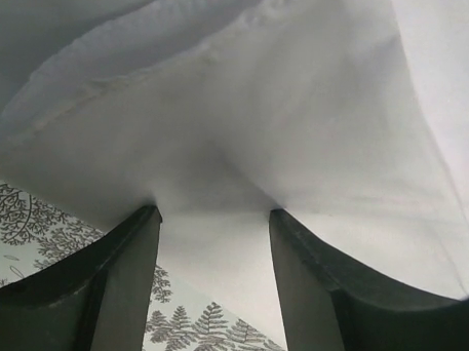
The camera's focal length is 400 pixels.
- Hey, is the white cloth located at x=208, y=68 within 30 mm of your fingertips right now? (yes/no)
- no
